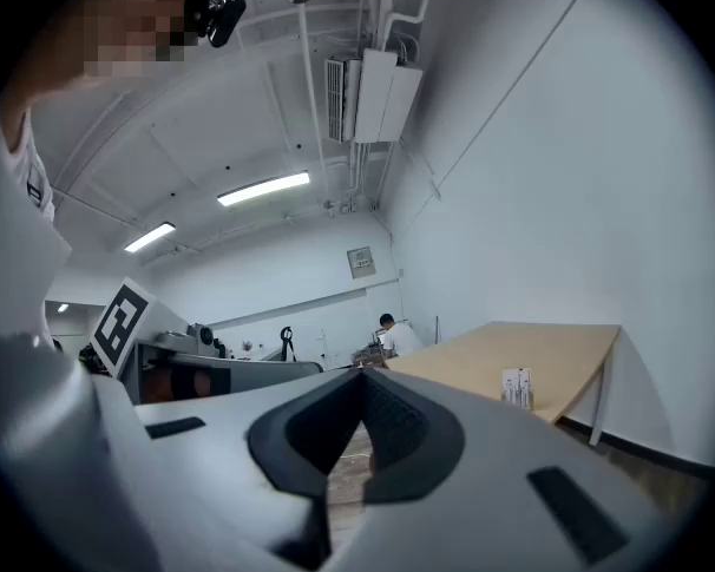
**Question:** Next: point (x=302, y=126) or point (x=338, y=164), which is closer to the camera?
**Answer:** point (x=302, y=126)

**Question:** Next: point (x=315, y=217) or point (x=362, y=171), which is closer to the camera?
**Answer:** point (x=362, y=171)

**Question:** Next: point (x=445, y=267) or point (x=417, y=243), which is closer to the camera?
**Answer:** point (x=445, y=267)

